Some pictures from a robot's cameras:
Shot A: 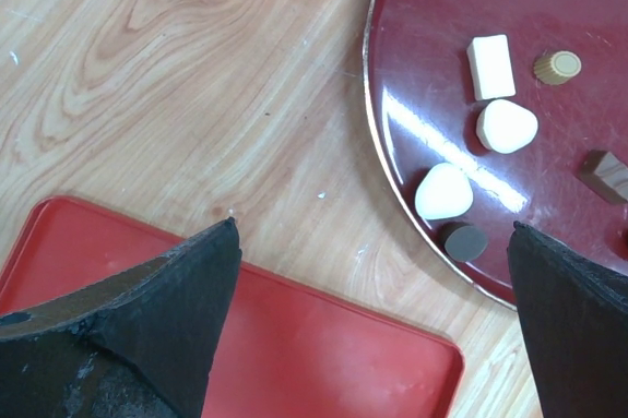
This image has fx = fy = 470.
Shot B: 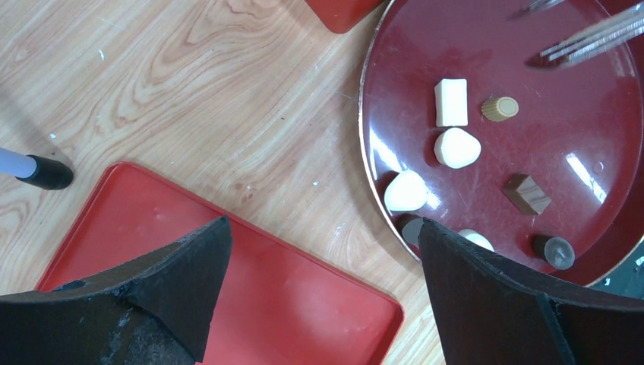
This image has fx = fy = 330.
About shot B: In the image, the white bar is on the left.
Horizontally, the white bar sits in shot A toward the right.
